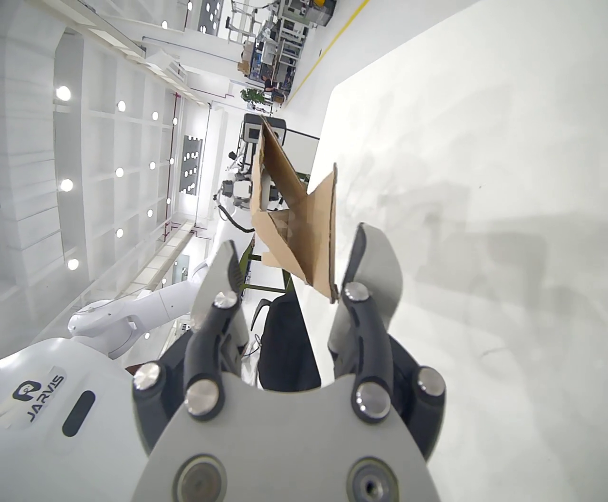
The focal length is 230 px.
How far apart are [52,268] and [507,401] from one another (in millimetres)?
5769

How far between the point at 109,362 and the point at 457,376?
55.4 cm

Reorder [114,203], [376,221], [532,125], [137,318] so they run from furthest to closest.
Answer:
1. [114,203]
2. [137,318]
3. [376,221]
4. [532,125]

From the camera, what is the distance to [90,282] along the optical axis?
14.344 ft

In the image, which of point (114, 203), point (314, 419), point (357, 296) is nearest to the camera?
point (314, 419)

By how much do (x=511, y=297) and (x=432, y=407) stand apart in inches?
6.00

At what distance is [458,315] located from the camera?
19.6cm

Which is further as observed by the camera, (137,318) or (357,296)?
(137,318)

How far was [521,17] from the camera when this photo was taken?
161 millimetres

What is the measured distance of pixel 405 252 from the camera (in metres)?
0.28

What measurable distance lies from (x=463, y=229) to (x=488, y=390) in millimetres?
133

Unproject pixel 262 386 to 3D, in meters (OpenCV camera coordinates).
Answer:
(-0.142, 0.575, 0.862)

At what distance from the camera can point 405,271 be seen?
271 mm

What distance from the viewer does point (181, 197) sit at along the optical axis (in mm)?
6551

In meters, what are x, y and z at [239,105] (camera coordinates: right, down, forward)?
(-1.606, -3.628, 6.033)

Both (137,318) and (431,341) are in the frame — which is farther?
(137,318)

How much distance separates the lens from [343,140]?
0.52 metres

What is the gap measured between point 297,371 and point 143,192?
6631 mm

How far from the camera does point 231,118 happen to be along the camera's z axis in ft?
19.94

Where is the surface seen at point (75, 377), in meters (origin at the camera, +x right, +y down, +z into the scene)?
(-0.356, 0.221, 0.327)

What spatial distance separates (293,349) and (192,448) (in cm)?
85.4

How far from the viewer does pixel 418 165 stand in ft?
0.90

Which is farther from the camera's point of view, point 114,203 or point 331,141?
point 114,203
